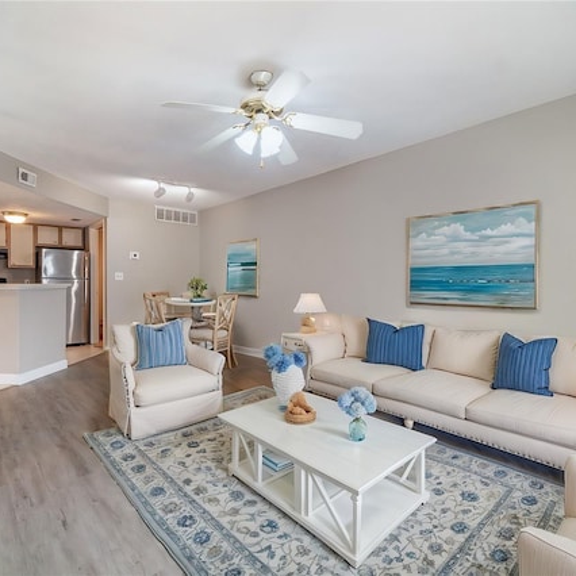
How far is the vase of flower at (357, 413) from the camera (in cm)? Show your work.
Edge pixels: (357, 386), (357, 441)
Real size: about 29.3 cm
Size in pixels = 441 - 386 = 55 px
Focal length: about 360 px
Depth = focal length * real size / size in pixels = 360 * 29.3 / 55 = 191.8 cm
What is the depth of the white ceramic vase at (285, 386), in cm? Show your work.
Edge pixels: (274, 369), (285, 407)
Real size: about 25.4 cm
Size in pixels = sqrt((285 - 274)^2 + (407 - 369)^2) = 40 px
Depth = focal length * real size / size in pixels = 360 * 25.4 / 40 = 228.6 cm
